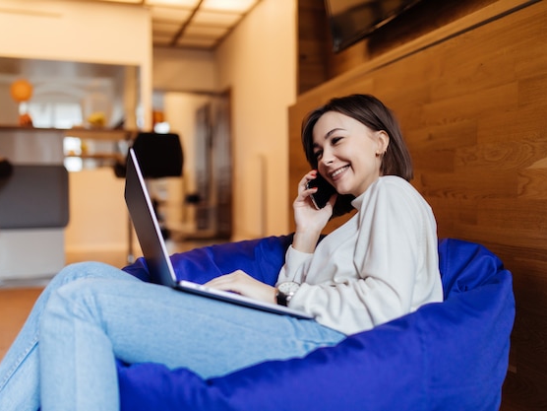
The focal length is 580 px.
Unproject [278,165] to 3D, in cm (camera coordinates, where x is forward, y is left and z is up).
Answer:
(576, -5, 40)

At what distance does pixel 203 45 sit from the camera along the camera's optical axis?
312 inches

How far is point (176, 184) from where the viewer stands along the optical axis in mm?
10207

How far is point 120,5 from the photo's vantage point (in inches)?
249

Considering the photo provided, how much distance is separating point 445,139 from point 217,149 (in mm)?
6257

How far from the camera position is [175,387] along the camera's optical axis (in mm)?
1018

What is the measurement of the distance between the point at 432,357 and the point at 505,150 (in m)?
0.81

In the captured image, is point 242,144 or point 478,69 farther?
point 242,144

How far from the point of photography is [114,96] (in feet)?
21.0

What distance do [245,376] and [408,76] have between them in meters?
1.61

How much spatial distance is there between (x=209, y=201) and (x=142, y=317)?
7617 millimetres

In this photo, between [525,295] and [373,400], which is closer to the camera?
[373,400]

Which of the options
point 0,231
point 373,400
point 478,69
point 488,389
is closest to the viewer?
point 373,400

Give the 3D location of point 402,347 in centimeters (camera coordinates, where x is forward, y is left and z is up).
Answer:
(111, -25, -27)

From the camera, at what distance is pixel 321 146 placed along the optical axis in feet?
4.94

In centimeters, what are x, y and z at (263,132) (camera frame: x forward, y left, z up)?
(630, 11, 79)

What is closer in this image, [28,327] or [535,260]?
[28,327]

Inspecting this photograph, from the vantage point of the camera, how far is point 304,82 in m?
3.88

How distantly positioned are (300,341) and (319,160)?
544mm

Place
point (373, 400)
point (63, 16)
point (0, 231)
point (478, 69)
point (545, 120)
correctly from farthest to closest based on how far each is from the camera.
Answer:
point (63, 16), point (0, 231), point (478, 69), point (545, 120), point (373, 400)

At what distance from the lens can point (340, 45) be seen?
3362 mm

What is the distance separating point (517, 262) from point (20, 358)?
4.29 feet

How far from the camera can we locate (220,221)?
26.2 ft
